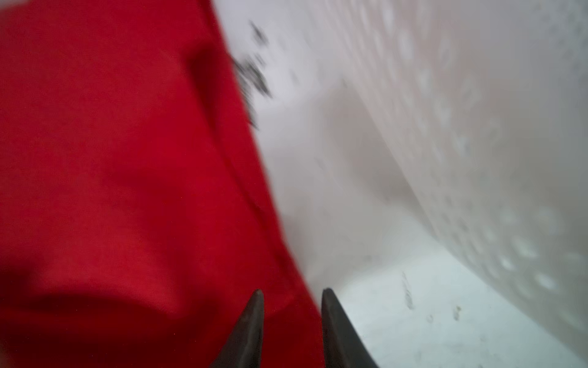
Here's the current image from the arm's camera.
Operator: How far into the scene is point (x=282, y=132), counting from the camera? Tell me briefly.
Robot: Close to 138 millimetres.
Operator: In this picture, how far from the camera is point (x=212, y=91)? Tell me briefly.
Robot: Roughly 139 millimetres.
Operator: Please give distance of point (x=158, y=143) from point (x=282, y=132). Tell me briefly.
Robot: About 80 millimetres, straight-line.
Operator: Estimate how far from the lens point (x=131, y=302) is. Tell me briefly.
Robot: Around 122 millimetres.
